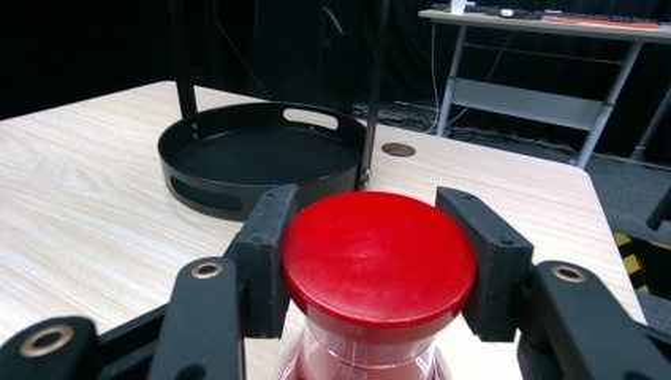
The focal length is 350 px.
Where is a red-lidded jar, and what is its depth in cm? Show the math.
Position in the image: (379, 257)
Edges: (288, 284), (469, 290)
Apparent span = sqrt((469 - 288)**2 + (290 - 284)**2) = 181 px
Physical span ~ 3.6 cm
Depth = focal length * physical span / apparent span = 350 * 3.6 / 181 = 7.0 cm
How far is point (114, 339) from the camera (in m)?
0.06
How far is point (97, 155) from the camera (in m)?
0.44
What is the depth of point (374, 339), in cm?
6.3
